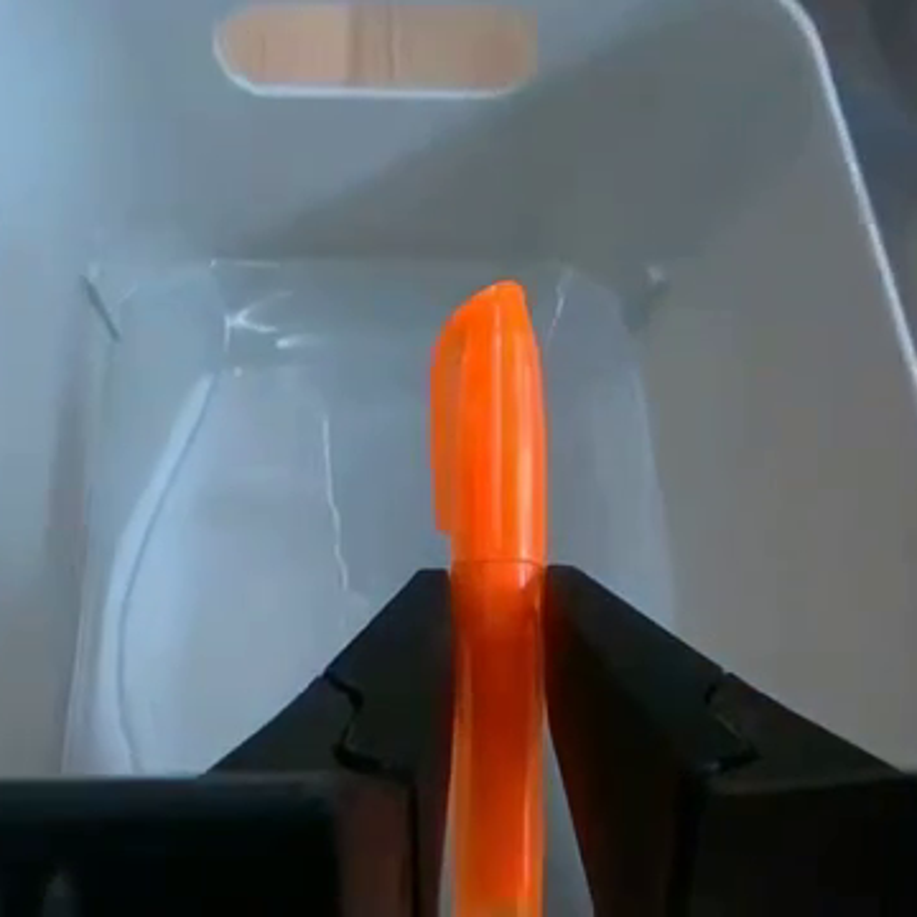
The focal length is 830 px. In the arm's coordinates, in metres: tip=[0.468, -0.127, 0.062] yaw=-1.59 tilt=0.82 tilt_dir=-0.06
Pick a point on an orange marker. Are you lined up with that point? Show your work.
Orange marker: pixel (485, 436)
Spot straight below the gripper: (508, 601)
Error right in the image ≈ -0.004 m
Error up in the image ≈ 0.015 m
Image right, in the arm's axes = (cos(yaw), sin(yaw)) = (cos(-1.59), sin(-1.59)) = (-0.019, -1.000)
Image up, in the arm's axes = (-sin(yaw), cos(yaw)) = (1.000, -0.019)
Move = error right · image right + error up · image up = -0.004 · (-0.019, -1.000) + 0.015 · (1.000, -0.019) = (0.015, 0.004) m
Goal = tip + move = (0.468, -0.127) + (0.015, 0.004) = (0.483, -0.123) m
Length of the move = √(0.015² + 0.004²) = 0.016 m
Lined up (within 0.02 m)? 0.016 < 0.02, so yes
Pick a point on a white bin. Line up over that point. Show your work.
White bin: pixel (816, 332)
Spot straight below the gripper: (508, 601)
Error right in the image ≈ 0.055 m
Error up in the image ≈ 0.049 m
Image right, in the arm's axes = (cos(yaw), sin(yaw)) = (cos(-1.59), sin(-1.59)) = (-0.019, -1.000)
Image up, in the arm's axes = (-sin(yaw), cos(yaw)) = (1.000, -0.019)
Move = error right · image right + error up · image up = 0.055 · (-0.019, -1.000) + 0.049 · (1.000, -0.019) = (0.048, -0.056) m
Goal = tip + move = (0.468, -0.127) + (0.048, -0.056) = (0.516, -0.183) m
Length of the move = √(0.048² + (-0.056)²) = 0.074 m
Already lined up (within 0.02 m)? 0.074 ≥ 0.02, so no
